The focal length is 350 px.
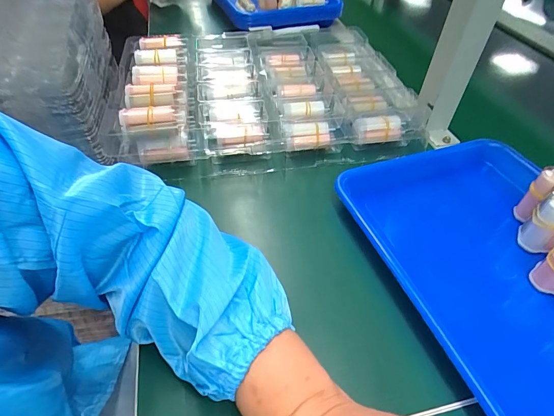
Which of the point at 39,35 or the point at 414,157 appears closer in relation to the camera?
the point at 414,157

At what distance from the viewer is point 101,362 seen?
0.417 metres

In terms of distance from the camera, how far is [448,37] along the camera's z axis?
0.439m

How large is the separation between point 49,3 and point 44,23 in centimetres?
3.7

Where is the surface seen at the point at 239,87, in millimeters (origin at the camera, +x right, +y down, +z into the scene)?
(-59, -186, 543)

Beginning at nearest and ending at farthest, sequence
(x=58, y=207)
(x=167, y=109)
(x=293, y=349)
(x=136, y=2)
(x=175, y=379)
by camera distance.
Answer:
(x=58, y=207)
(x=293, y=349)
(x=175, y=379)
(x=167, y=109)
(x=136, y=2)

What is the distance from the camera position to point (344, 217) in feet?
1.426

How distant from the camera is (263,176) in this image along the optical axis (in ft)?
1.495

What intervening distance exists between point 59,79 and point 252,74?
275 mm

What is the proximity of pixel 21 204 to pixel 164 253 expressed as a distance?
92 mm

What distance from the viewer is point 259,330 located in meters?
0.245

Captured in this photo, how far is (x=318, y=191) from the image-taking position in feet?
1.470

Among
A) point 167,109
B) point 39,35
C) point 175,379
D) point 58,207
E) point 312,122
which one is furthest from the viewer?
point 39,35

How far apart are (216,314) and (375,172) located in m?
0.271

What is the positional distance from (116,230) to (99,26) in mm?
540

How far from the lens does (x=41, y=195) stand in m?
0.207

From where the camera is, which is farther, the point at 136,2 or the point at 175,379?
the point at 136,2

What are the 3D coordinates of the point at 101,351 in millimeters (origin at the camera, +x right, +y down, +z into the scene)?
(-220, 179, 442)

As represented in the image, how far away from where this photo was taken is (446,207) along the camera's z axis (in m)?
0.449

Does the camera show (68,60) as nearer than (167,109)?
No

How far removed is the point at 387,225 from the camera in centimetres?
43.5

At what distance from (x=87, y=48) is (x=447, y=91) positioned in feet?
1.779

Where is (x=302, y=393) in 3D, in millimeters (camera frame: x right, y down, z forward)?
(16, 117, 222)
